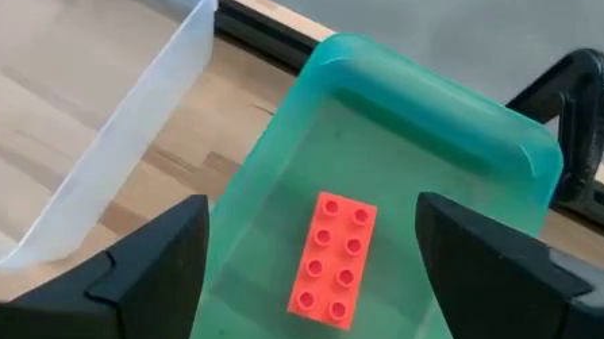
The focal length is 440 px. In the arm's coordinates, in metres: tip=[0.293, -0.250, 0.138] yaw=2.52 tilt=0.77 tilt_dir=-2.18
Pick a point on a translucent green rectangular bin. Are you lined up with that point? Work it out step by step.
Translucent green rectangular bin: at (518, 155)
Going straight down, the gripper lands at: (298, 270)
Offset right in the picture ≈ 0.115 m
Offset up in the picture ≈ 0.054 m
Picture right, in the arm's axes = (cos(yaw), sin(yaw)) = (cos(2.52), sin(2.52)) = (-0.813, 0.582)
Picture up, in the arm's axes = (-sin(yaw), cos(yaw)) = (-0.582, -0.813)
Move = offset right · picture right + offset up · picture up = 0.115 · (-0.813, 0.582) + 0.054 · (-0.582, -0.813) = (-0.125, 0.023) m
Goal = tip + move = (0.293, -0.250) + (-0.125, 0.023) = (0.168, -0.227) m
Distance to move = √((-0.125)² + 0.023²) = 0.127 m
Lined up (within 0.02 m)? 0.127 ≥ 0.02, so no
